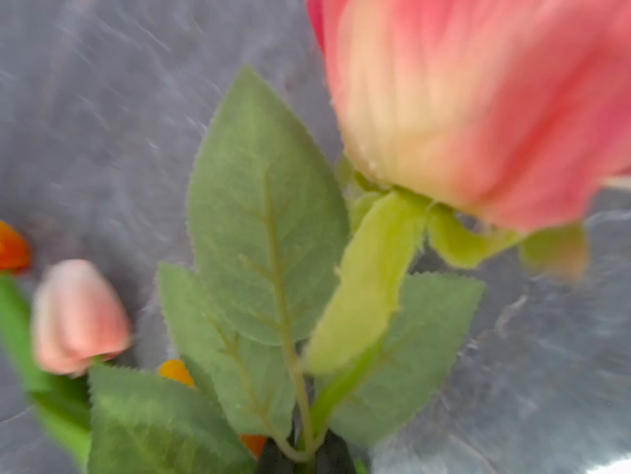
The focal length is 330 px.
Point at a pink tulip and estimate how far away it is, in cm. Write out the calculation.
Location: (80, 319)
Edge pixels: (45, 274), (92, 356)
Size in the image = sqrt((92 - 45)^2 + (356 - 274)^2) = 95 px
True size: about 4.0 cm
Depth = focal length * true size / size in the image = 330 * 4.0 / 95 = 13.9 cm
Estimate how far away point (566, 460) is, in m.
0.097
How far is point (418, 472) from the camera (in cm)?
11.1
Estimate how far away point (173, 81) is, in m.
0.152
